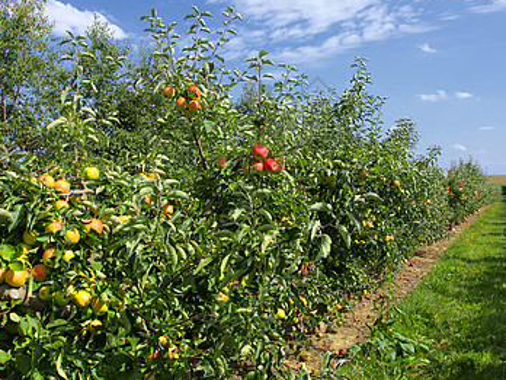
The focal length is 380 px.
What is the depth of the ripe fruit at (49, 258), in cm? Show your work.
Edges: (50, 247), (50, 267)
Actual span ≈ 7.8 cm
Apparent span = 267 - 247 = 20 px
Distance from the camera = focal length × actual span / apparent span = 380 × 7.8 / 20 = 148.2 cm
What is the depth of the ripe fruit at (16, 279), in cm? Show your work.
Edges: (4, 278), (28, 278)
Actual span ≈ 9.0 cm
Apparent span = 28 - 4 = 24 px
Distance from the camera = focal length × actual span / apparent span = 380 × 9.0 / 24 = 142.5 cm
